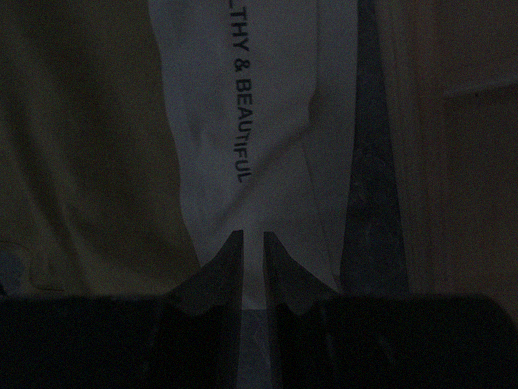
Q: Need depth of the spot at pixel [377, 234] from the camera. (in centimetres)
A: 16.5 cm
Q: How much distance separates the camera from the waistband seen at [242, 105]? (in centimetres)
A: 15.0 cm
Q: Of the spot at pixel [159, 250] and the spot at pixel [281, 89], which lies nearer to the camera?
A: The spot at pixel [281, 89]
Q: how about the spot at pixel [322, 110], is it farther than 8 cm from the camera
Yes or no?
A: Yes
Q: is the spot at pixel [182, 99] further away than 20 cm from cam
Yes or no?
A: No
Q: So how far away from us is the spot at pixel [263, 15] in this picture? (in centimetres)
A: 13.5 cm
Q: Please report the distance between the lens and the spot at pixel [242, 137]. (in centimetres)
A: 15.5 cm
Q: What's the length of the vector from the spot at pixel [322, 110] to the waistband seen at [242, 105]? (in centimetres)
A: 3.7 cm
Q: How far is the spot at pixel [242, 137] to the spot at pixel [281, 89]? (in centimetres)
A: 2.9 cm
